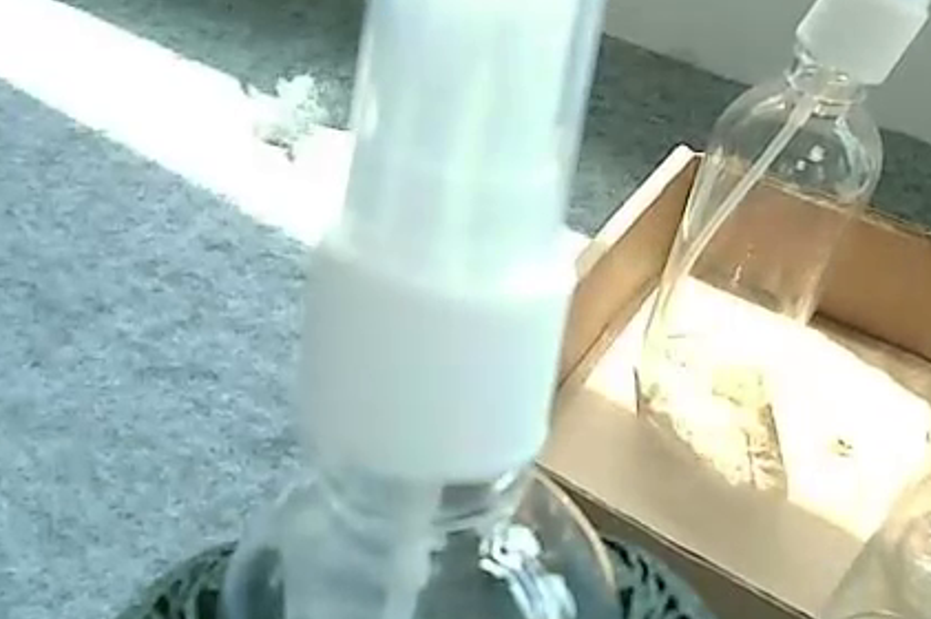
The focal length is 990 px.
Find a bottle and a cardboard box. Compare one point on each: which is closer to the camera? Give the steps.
Bottle: at (790, 166), depth ≈ 23.8 cm
Cardboard box: at (907, 297), depth ≈ 31.2 cm
Comparison: 23.8 < 31.2
Closer to the camera: bottle
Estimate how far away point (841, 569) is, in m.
0.256
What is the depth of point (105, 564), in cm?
23.6
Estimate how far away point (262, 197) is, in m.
0.348
